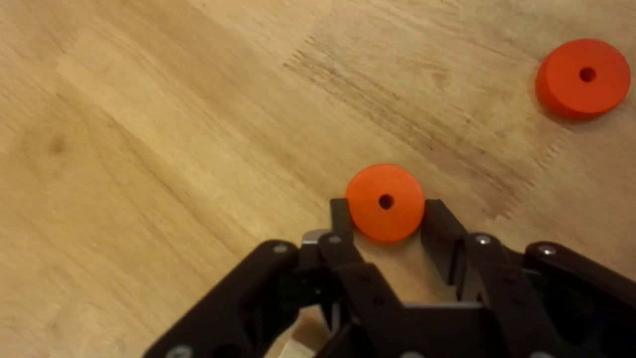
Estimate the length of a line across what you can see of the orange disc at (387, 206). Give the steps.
Actual size: about 3.5 cm
Endpoints: (374, 165), (398, 239)
Size in pixels = sqrt((398 - 374)^2 + (239 - 165)^2) = 78 px
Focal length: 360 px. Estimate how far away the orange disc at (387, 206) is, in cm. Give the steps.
Distance = focal length * actual size / size in pixels = 360 * 3.5 / 78 = 16.2 cm
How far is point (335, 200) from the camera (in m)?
0.16
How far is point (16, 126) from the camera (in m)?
0.21
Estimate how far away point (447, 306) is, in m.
0.10
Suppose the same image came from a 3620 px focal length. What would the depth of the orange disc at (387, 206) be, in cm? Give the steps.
Distance = focal length * actual size / size in pixels = 3620 * 3.5 / 78 = 162.4 cm
